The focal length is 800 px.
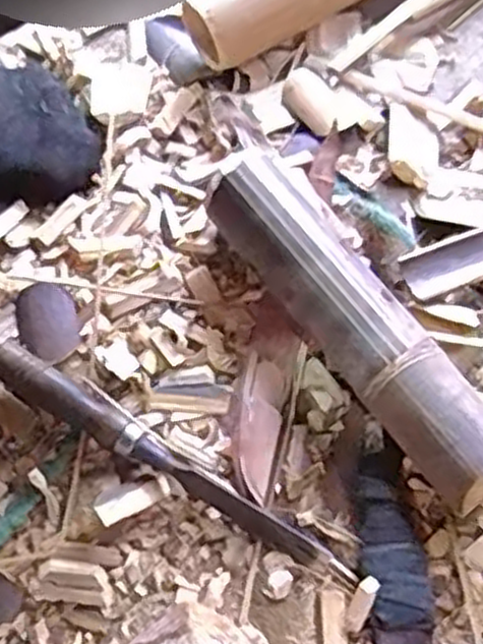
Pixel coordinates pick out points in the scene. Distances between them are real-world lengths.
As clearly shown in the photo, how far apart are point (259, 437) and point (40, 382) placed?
0.465ft

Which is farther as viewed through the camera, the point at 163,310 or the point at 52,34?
the point at 52,34

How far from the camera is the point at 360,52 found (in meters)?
0.63

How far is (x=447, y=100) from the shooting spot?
0.61 m

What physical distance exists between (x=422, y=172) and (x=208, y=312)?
0.616ft

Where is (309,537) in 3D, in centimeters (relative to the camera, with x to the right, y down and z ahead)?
(4.1, 13.1, 47.8)

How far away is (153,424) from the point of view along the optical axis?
517 millimetres

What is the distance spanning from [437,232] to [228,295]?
157 mm

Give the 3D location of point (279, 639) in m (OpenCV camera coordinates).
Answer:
(0.022, 0.186, 0.458)

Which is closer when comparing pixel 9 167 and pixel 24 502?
pixel 24 502

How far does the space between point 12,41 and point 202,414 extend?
348mm

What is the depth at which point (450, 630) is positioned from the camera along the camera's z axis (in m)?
0.45

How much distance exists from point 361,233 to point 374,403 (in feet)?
0.46

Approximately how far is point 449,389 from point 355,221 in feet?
0.53

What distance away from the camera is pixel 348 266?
1.614ft

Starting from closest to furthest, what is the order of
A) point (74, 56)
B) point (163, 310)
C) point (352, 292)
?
point (352, 292), point (163, 310), point (74, 56)

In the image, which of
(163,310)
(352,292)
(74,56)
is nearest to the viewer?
(352,292)

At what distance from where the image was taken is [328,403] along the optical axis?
514 millimetres

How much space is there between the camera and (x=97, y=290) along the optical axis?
0.55m

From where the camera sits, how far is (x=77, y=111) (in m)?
0.60

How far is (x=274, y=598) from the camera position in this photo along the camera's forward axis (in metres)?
0.47

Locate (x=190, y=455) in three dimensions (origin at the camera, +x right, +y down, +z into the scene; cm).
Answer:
(-3.2, 8.4, 50.2)

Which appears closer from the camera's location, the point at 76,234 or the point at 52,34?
the point at 76,234
